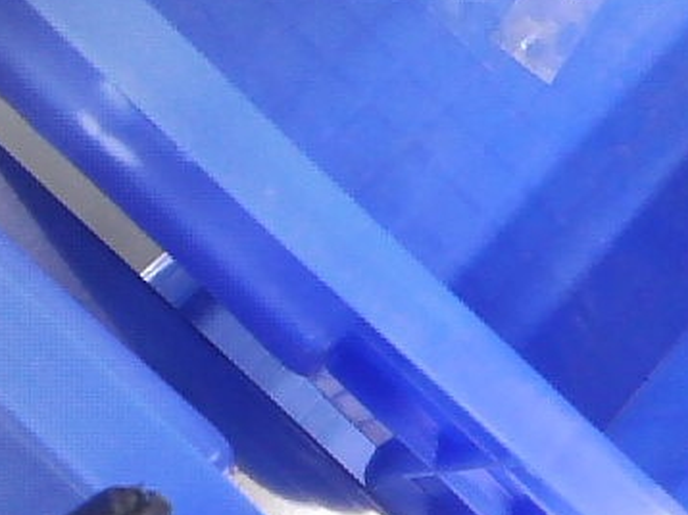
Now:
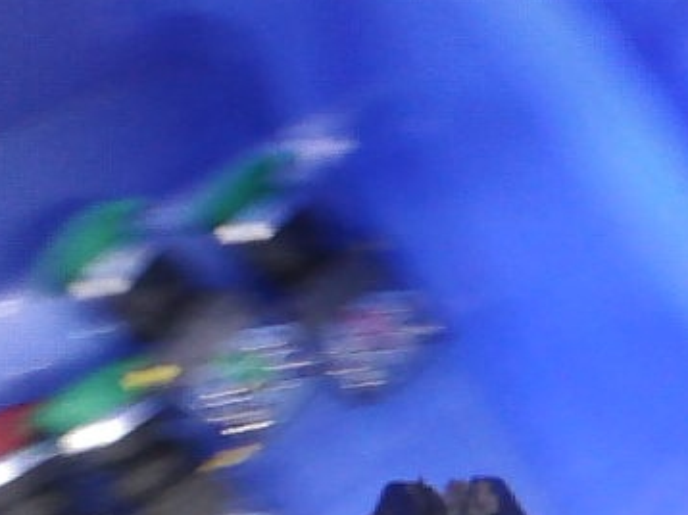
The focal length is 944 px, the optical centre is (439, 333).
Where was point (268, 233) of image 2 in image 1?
out of view
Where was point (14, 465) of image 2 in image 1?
out of view
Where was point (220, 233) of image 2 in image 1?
out of view
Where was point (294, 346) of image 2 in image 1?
out of view
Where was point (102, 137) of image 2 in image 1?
out of view
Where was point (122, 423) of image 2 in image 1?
out of view
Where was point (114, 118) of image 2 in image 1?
out of view
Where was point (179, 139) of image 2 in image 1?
out of view
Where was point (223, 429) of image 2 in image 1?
out of view
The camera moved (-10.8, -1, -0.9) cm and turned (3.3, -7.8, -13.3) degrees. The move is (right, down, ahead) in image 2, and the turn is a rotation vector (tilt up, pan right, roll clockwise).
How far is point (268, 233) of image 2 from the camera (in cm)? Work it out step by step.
In image 1: out of view, so can't triangulate
Estimated depth ≈ 26.8 cm
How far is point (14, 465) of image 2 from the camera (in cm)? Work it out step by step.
In image 1: out of view, so can't triangulate
Estimated depth ≈ 24.5 cm
